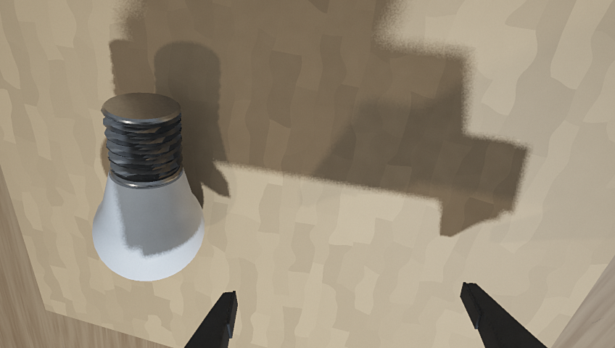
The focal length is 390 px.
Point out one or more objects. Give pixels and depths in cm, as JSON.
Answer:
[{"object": "bulb", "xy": [146, 191], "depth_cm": 13.7}]

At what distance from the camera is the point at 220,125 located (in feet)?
0.511

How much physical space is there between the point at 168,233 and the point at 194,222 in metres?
0.012

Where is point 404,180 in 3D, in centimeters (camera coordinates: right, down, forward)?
(3.7, 0.3, 15.0)

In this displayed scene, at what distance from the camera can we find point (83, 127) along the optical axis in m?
0.172

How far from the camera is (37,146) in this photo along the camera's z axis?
183 millimetres

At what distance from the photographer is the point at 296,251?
178mm

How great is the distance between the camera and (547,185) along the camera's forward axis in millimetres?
138

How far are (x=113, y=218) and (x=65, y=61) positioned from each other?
2.73 inches

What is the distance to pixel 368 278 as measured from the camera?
176 millimetres

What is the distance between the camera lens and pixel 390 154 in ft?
0.478

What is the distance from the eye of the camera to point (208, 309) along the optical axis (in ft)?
0.694

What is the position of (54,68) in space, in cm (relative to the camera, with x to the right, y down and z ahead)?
(-10.3, -4.3, 16.1)

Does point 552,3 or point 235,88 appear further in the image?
point 235,88

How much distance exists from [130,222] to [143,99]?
44 mm

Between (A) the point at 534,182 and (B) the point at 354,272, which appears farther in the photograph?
(B) the point at 354,272

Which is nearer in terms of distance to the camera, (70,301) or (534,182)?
(534,182)
